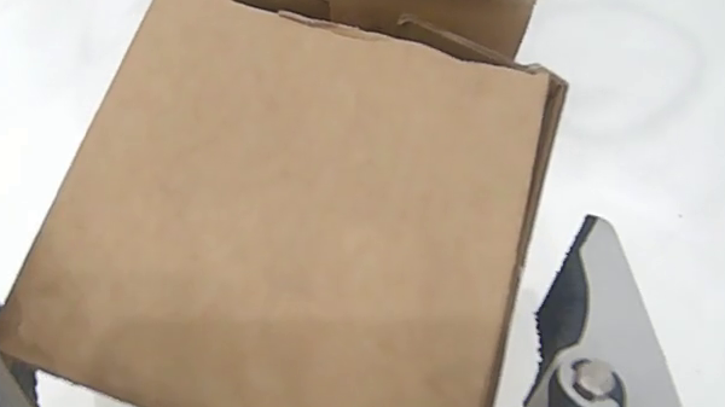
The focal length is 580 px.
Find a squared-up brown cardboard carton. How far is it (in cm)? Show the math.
Location: (283, 243)
Edges: (78, 151), (522, 257)
Apparent size = √((522 - 78)² + (257 - 151)²) = 456 px
True size ≈ 8.2 cm
Depth = focal length · true size / apparent size = 580 · 8.2 / 456 = 10.4 cm
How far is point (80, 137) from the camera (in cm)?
21.3
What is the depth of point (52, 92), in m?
0.223
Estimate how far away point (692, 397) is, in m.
0.156
